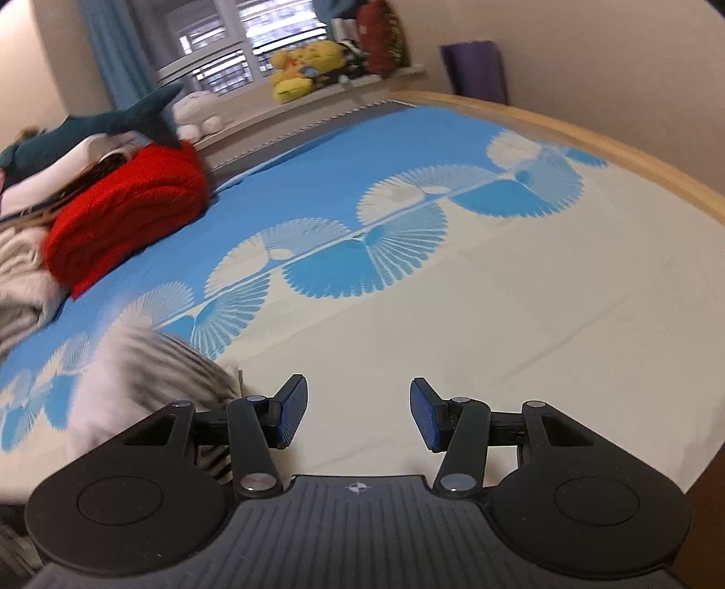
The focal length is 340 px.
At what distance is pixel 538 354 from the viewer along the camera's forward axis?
0.915 ft

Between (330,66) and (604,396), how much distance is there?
55.34 inches

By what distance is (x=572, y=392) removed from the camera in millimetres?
242

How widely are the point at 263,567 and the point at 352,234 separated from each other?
495 millimetres

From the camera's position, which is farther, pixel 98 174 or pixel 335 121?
pixel 335 121

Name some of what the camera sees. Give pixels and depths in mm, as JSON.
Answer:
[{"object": "dark teal shark plush", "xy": [113, 122], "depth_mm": 704}, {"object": "bed", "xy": [520, 326], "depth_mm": 305}, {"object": "folded red knit", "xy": [132, 212], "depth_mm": 719}]

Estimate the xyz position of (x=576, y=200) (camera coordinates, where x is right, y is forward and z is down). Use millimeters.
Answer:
(323, 420, -162)

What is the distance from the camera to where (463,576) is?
0.04m

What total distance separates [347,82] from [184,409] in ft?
4.50

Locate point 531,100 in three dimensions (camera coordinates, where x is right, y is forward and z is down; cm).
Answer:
(58.1, 89.9, -71.3)

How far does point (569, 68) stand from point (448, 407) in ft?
3.64

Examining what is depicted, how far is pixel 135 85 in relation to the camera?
1.17 metres

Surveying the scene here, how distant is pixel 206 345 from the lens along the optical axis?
0.42 m

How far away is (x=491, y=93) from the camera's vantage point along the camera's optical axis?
3.176 feet

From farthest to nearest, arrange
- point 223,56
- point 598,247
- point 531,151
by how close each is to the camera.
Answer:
point 223,56 > point 531,151 > point 598,247

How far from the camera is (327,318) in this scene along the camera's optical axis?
1.283 ft

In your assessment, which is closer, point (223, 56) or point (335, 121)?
point (335, 121)

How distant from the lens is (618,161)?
43.9 cm
